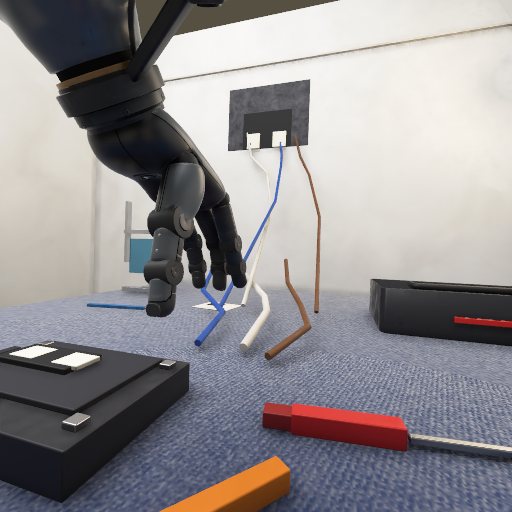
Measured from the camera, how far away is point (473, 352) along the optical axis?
2.196ft

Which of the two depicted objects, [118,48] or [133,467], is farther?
[133,467]

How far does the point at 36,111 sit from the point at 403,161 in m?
2.109

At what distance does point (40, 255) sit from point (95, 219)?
1.550 ft

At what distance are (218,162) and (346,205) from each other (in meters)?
0.838

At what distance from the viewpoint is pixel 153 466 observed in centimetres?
28.5

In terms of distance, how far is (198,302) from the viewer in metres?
1.198

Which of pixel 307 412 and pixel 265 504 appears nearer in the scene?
pixel 265 504

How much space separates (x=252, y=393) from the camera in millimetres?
440

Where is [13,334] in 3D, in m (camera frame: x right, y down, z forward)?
(-0.588, 0.190, 0.690)

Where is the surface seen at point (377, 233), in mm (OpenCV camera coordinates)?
(659, -122, 1542)

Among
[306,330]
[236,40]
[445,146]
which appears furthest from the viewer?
[236,40]

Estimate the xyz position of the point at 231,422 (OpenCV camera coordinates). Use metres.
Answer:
(-0.031, 0.213, 0.363)

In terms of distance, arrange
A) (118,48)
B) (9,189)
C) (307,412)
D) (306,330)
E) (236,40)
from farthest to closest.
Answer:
1. (236,40)
2. (9,189)
3. (306,330)
4. (307,412)
5. (118,48)

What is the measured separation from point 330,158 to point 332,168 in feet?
0.192

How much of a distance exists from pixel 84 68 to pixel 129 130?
3.6 centimetres

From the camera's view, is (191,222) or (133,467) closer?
(191,222)

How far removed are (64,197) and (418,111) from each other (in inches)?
85.29

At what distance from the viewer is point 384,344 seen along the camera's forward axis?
27.87 inches

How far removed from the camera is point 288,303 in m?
1.246

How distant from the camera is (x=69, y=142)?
1881 millimetres

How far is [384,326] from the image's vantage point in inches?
31.79

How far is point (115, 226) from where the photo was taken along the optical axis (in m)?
2.044
